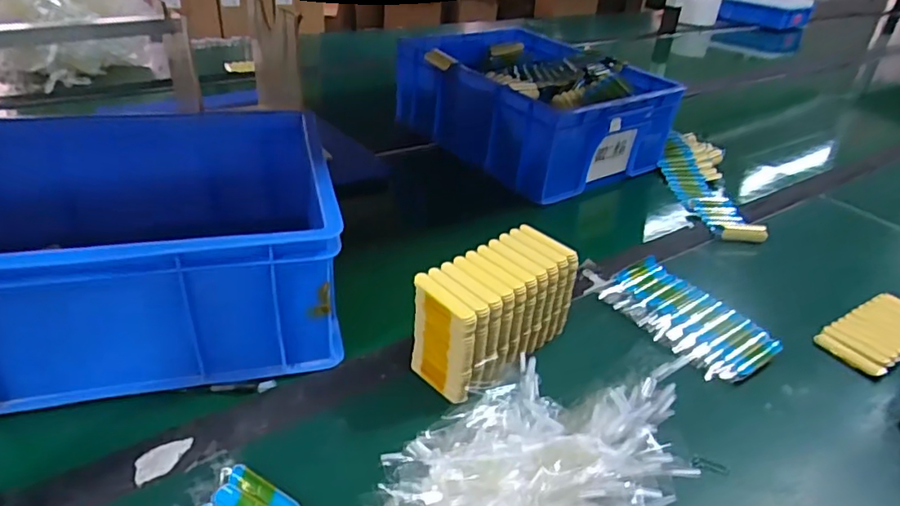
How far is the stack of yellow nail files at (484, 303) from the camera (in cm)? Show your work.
Opposite edges: (411, 360), (578, 257)
Real size ~ 17.9 cm
Size in the image = sqrt((578 - 411)**2 + (360 - 257)**2) = 196 px
Focal length ~ 580 px
Depth = focal length * real size / size in the image = 580 * 17.9 / 196 = 53.0 cm
